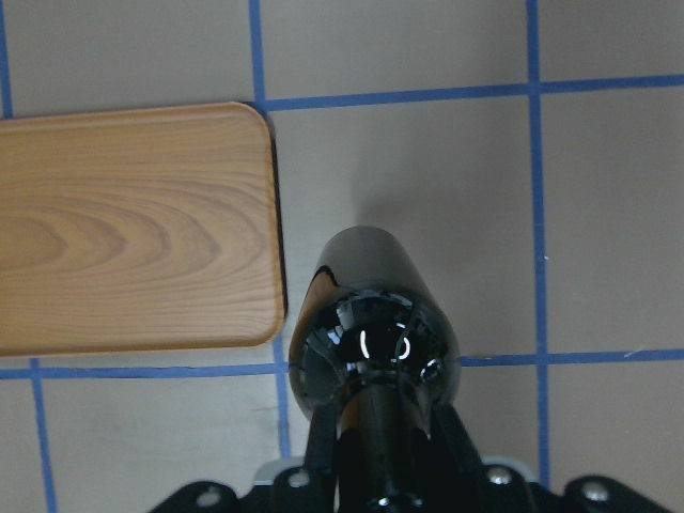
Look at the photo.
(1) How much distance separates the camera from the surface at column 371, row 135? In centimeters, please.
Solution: 44.3 cm
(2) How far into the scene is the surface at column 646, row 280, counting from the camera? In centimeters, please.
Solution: 43.9 cm
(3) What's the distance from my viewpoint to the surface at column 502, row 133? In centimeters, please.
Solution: 43.6 cm
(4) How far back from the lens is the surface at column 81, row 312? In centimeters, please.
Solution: 47.2 cm
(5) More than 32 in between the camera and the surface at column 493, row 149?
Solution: no
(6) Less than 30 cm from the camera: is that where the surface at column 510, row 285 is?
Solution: no
